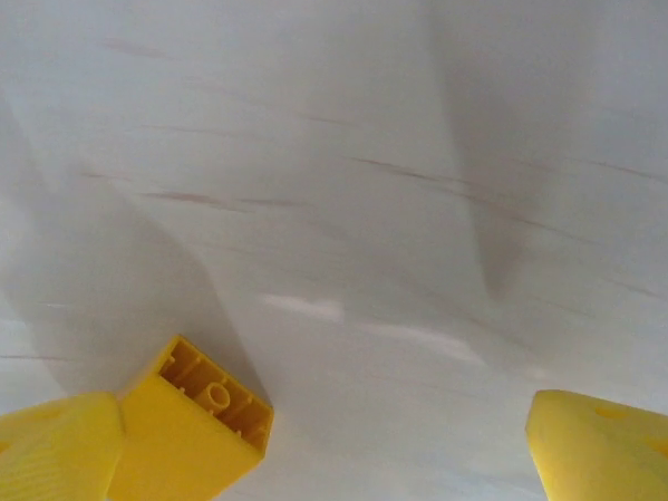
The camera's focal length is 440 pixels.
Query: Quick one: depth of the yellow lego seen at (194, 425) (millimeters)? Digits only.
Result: 96
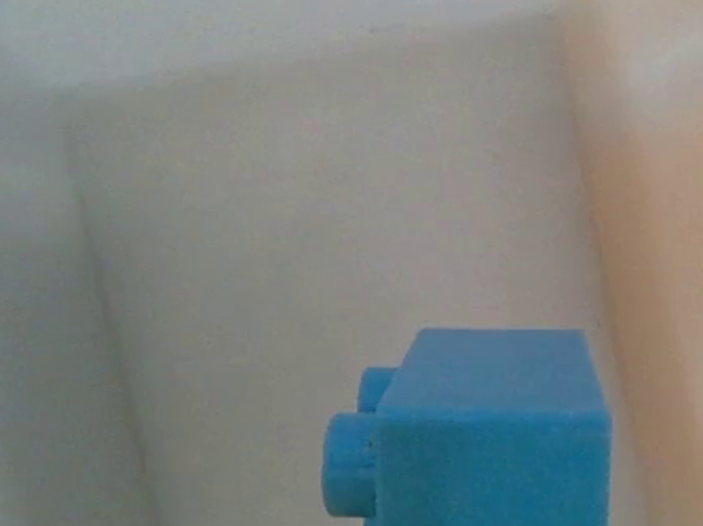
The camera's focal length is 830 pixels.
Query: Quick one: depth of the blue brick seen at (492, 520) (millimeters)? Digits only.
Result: 65
